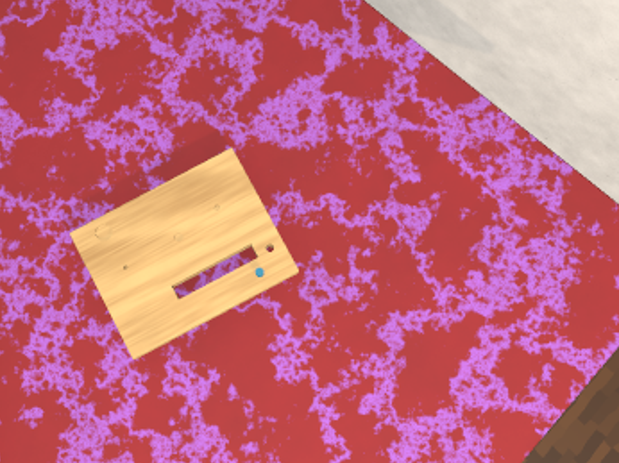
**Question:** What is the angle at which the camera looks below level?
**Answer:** 80 degrees.

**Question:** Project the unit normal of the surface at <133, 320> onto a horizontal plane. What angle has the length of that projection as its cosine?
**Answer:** 90 degrees.

